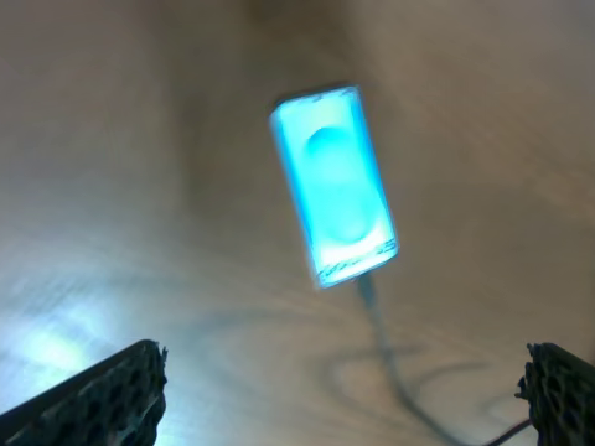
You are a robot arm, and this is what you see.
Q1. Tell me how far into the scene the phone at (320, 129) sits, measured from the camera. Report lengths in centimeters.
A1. I'd say 30.6 centimeters.

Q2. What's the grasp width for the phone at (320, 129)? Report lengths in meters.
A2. Looks like 0.072 meters.

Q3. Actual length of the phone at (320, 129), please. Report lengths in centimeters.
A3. 14.8 centimeters.

